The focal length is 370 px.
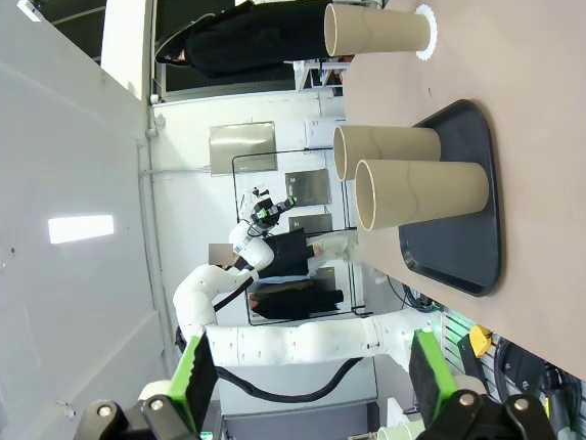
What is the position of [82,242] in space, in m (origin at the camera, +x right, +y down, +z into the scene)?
(-1.754, 0.167, 2.762)

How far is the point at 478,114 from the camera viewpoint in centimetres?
41.5

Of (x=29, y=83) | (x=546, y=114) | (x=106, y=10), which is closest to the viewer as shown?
(x=546, y=114)

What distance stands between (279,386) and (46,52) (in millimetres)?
4316

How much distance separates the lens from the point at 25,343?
5.915 feet

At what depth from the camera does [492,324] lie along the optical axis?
1.418 ft

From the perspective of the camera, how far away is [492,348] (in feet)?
2.139

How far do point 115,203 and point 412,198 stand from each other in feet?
11.937

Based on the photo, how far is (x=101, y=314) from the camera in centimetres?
294.1

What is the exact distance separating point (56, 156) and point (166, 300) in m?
2.606

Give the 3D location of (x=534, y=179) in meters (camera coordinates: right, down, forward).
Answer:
(0.254, -0.045, 0.336)

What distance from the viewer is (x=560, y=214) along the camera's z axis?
0.983ft

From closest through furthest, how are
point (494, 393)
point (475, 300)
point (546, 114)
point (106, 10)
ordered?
point (546, 114), point (475, 300), point (494, 393), point (106, 10)

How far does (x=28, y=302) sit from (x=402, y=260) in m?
2.296

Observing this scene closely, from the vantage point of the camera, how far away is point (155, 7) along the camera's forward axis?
14.791ft

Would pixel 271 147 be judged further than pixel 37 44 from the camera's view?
Yes

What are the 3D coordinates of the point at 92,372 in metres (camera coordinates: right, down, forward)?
(-1.659, 1.234, 2.576)

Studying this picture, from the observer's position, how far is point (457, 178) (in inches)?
16.50

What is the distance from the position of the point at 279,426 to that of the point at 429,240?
455.7 centimetres

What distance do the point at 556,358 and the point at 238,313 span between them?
4.250 metres

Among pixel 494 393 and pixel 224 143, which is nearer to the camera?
pixel 494 393

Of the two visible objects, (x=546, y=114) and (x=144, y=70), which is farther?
(x=144, y=70)

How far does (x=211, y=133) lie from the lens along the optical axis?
4591mm
